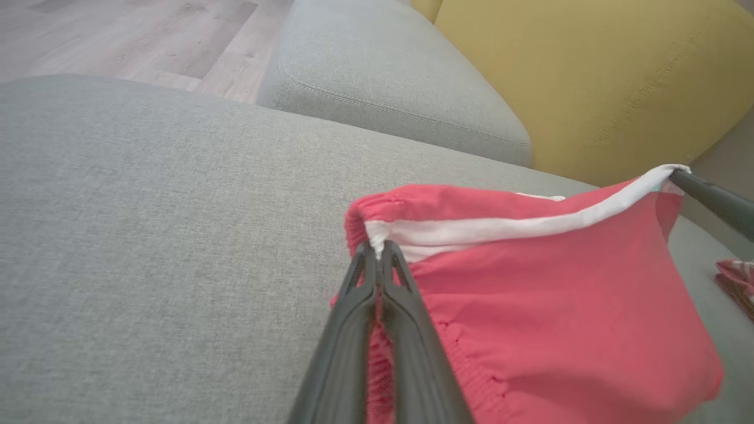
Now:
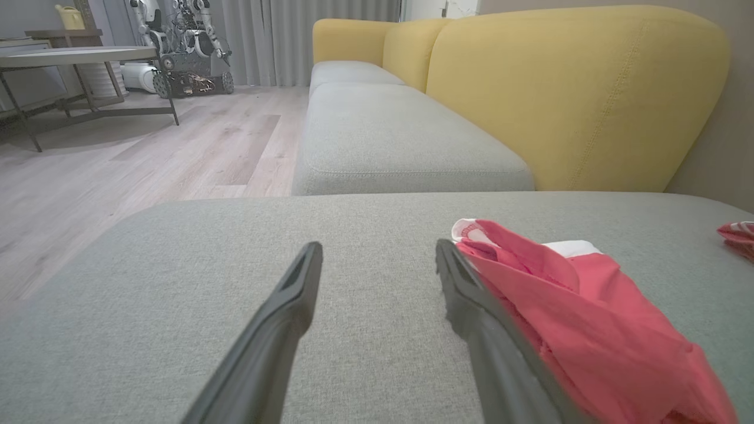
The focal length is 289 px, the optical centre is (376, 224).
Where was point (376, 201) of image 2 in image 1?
[367, 140]
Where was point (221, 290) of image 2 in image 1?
[118, 228]
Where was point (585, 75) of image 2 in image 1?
[627, 53]
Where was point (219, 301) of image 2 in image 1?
[111, 247]
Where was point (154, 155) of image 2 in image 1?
[88, 14]
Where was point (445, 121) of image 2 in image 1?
[455, 63]
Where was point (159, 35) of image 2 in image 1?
out of view
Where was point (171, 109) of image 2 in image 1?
out of view
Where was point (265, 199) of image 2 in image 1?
[217, 100]
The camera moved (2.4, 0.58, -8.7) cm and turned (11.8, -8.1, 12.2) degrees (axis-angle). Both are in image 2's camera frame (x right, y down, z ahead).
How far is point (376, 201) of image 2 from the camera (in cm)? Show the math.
In image 1: (367, 140)
Lens distortion: small
With the camera's turn undone = (367, 140) rotated by (-11.8, 8.1, -12.2) degrees = (397, 201)
Shift in x = 397 - 376 = 21 px
Pixels from centre = 397 - 376 = 21 px
Depth = (focal length * move right - pixels from centre * move ahead) / shift = (289 * 2.4 - 21 * (-8.7)) / 21 = (693.6 - (-182.7)) / 21 = 876.3 / 21 = 41.7 cm
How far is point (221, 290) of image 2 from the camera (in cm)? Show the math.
In image 1: (118, 228)
Lens distortion: too large to triangulate
Depth: about 25.8 cm
